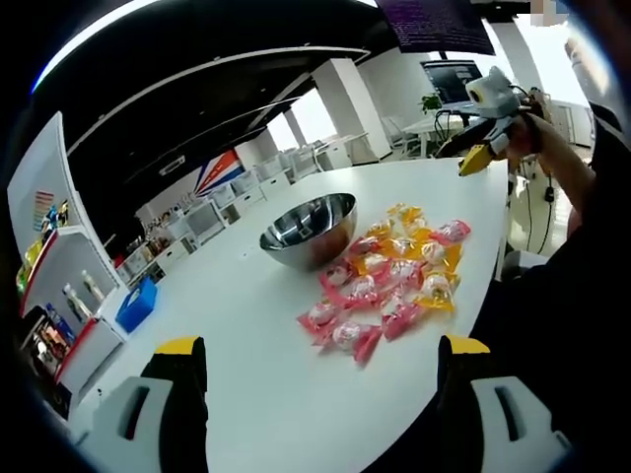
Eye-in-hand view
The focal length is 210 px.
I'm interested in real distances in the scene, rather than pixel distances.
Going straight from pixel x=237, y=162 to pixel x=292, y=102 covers 2.8 meters.
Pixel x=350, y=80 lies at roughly 3.3 meters from the camera.
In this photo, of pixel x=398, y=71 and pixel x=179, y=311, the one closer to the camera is pixel x=179, y=311.
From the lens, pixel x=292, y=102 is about 5.2 meters away.
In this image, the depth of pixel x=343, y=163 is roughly 3.2 meters.
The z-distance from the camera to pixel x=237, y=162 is 6.4 meters.
